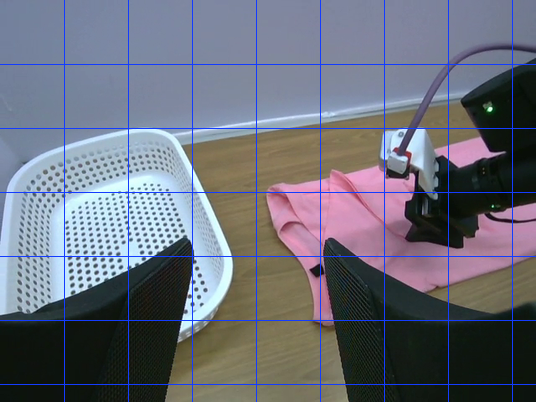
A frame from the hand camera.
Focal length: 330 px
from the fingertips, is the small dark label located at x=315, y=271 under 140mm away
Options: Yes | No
No
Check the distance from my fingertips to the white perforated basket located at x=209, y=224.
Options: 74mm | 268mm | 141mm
268mm
